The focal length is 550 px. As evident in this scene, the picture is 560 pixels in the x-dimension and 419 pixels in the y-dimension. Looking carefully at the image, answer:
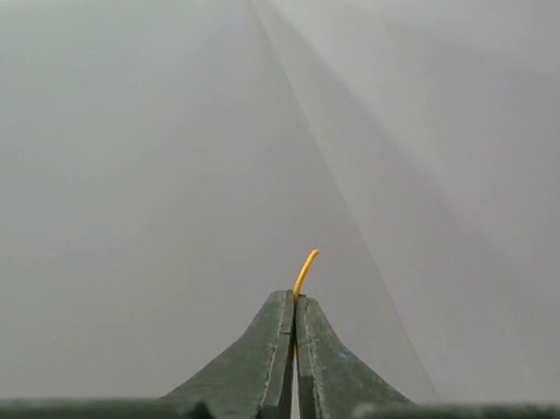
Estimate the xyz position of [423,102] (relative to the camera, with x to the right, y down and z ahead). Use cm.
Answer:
(20.9, -15.4, 79.5)

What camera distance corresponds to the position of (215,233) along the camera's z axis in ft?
2.755

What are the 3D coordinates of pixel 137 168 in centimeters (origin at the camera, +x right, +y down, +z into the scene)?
(-20.2, -5.8, 79.1)

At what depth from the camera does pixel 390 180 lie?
2.968ft

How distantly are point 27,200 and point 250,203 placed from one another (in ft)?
1.089

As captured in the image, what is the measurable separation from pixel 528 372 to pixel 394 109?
18.66 inches

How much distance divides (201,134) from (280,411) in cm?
81.4

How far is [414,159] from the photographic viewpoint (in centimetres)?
85.1

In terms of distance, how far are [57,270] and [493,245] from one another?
2.008ft

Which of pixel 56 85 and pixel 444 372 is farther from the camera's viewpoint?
pixel 444 372

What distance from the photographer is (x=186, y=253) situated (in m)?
0.806

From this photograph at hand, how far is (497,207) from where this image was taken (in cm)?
77.8

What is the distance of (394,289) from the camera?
1014mm

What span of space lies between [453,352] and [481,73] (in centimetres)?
50.9

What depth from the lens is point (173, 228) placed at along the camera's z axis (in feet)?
2.633

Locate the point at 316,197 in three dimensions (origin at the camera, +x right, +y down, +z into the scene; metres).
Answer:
(0.065, -0.020, 0.971)

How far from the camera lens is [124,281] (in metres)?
0.743

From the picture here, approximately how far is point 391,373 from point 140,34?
2.363ft

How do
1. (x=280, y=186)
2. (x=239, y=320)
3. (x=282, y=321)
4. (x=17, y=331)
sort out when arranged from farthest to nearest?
(x=280, y=186) > (x=239, y=320) > (x=17, y=331) > (x=282, y=321)

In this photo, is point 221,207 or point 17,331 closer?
point 17,331

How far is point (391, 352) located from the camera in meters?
1.008

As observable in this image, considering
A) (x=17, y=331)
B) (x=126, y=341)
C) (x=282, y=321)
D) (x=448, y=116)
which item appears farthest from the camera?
(x=448, y=116)

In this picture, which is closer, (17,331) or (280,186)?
(17,331)
